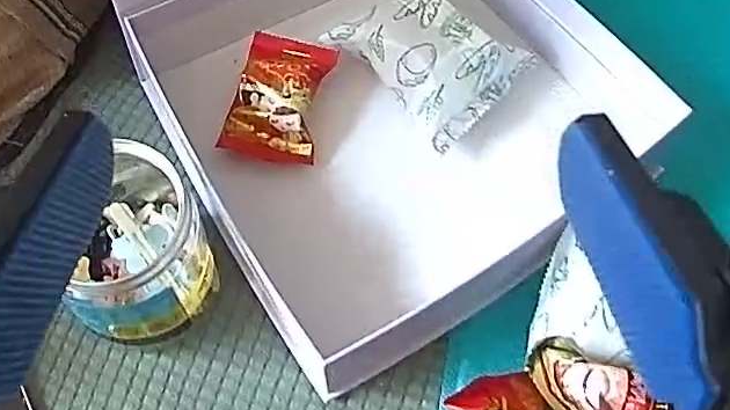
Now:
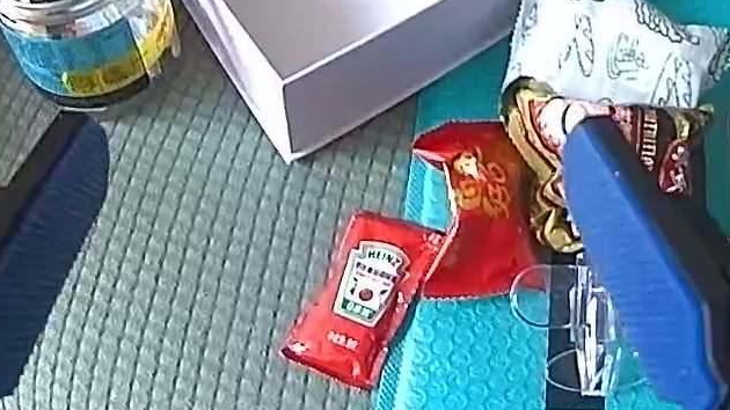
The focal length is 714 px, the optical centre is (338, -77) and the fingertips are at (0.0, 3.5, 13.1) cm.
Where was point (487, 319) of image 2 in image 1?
out of view
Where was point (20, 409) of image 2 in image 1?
out of view
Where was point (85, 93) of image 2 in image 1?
[130, 337]
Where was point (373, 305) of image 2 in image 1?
out of view
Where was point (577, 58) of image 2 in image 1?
[602, 315]
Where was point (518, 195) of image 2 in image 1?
out of view
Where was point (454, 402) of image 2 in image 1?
out of view
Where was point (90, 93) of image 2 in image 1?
[136, 337]
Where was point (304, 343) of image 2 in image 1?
out of view
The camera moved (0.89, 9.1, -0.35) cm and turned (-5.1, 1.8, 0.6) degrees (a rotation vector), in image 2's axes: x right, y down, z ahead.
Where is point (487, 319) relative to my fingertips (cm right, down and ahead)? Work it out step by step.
Match in image 1: out of view, so can't triangulate
Depth: about 24.6 cm
Right of the camera: about 5.9 cm
Down from the camera: about 15.6 cm
From the fingertips = (right, down, depth) - fingertips = (5.9, 15.6, 24.6) - (0.0, 3.5, 13.1) = (5.9, 12.1, 11.5) cm
Is that point where the fingertips would close? no
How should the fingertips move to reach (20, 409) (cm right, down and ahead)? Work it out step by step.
Match in image 1: out of view, so can't triangulate
Depth: about 21.8 cm
Right of the camera: about -12.9 cm
Down from the camera: about 19.7 cm
From the fingertips = (right, down, depth) - fingertips = (-12.9, 19.7, 21.8) - (0.0, 3.5, 13.1) = (-12.9, 16.2, 8.7) cm
Is that point where the fingertips would close? no
